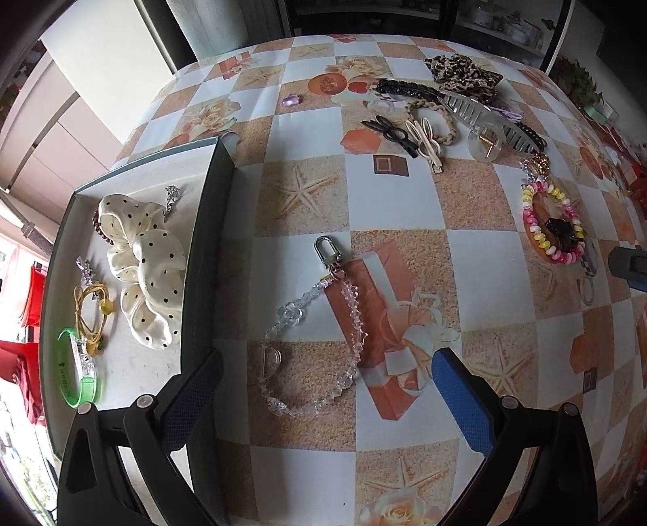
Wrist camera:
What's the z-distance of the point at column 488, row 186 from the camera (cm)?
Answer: 15.7 centimetres.
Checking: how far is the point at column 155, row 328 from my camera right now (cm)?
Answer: 12.8 centimetres.
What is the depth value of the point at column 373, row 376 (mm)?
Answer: 129 millimetres.
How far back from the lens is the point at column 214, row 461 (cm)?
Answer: 11.3 centimetres.
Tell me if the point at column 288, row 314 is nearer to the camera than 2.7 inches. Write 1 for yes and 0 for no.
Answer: 0
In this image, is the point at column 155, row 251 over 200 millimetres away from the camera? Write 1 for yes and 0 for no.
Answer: 0
